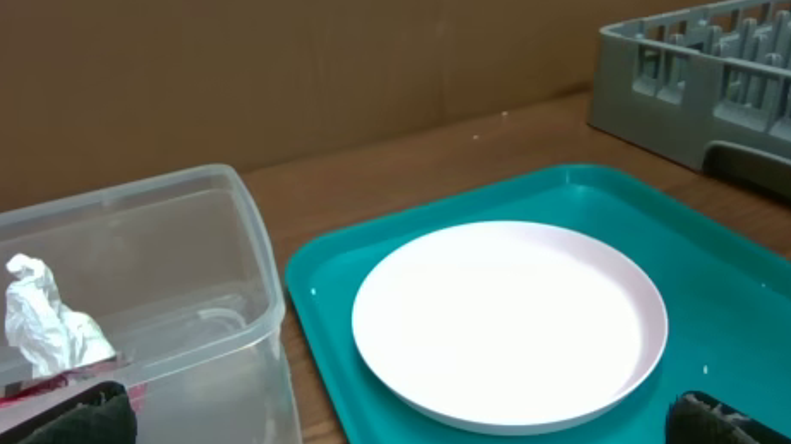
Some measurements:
Set the gripper width for the round white plate at pixel (x=510, y=319): how wide is it? Answer: Approximately 0.181 m.
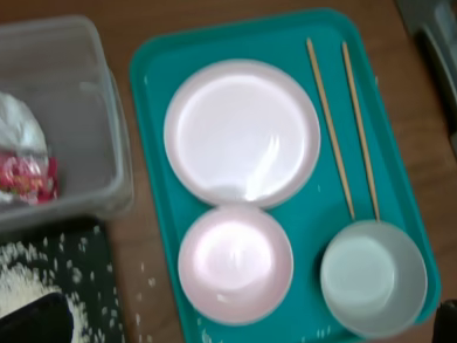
Set the gripper width for the round bowl at pixel (x=236, y=252): how wide is it? Answer: Approximately 0.120 m.
